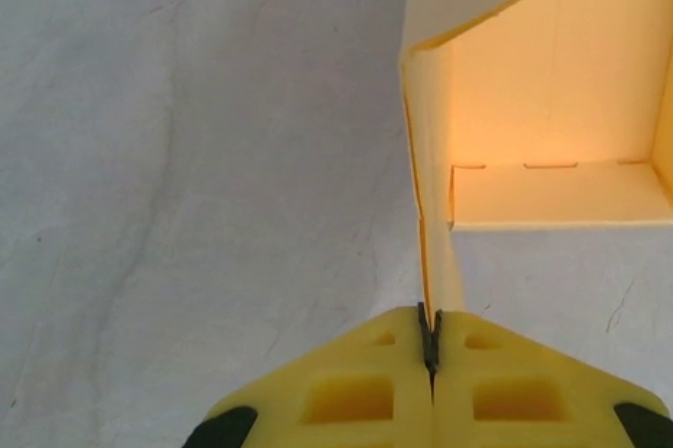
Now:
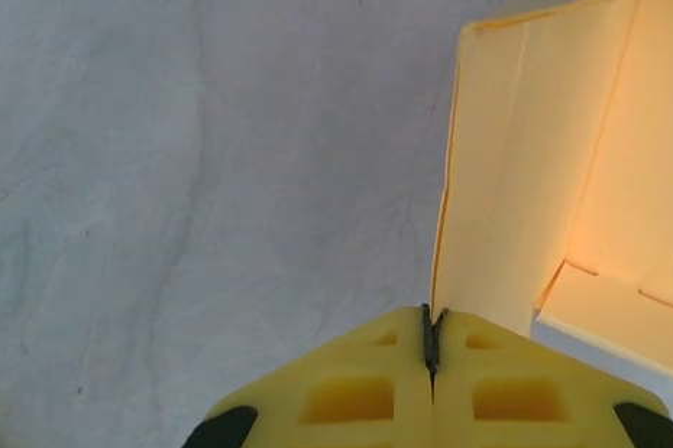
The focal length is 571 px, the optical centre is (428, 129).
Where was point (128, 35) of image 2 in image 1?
[101, 44]
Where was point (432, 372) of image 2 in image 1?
on the gripper
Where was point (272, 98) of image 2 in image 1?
[242, 115]
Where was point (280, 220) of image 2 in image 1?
[240, 235]
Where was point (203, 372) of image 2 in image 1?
[149, 386]
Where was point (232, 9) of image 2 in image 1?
[209, 26]
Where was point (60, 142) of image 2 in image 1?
[19, 145]
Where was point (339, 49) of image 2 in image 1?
[311, 72]
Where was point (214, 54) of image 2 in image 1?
[188, 68]
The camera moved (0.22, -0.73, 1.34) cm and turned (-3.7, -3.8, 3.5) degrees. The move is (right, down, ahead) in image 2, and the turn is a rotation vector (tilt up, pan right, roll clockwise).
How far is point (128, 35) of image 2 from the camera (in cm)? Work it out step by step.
Same point in image 1: (101, 44)
Lens distortion: small
Without the rotation = (101, 44) rotated by (3.7, 3.8, -3.5) degrees = (141, 28)
Parallax in x = 141 - 128 = 13 px
Pixels from centre = 141 - 428 = -287 px
Depth = (focal length * move right - pixels from centre * move ahead) / parallax = (571 * 0.22 - (-287) * 1.34) / 13 = (125.62 - (-384.58)) / 13 = 510.2 / 13 = 39.2 cm
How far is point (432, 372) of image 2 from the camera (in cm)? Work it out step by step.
Same point in image 1: it moves with the camera, so can't triangulate
Estimated depth ≈ 6.9 cm
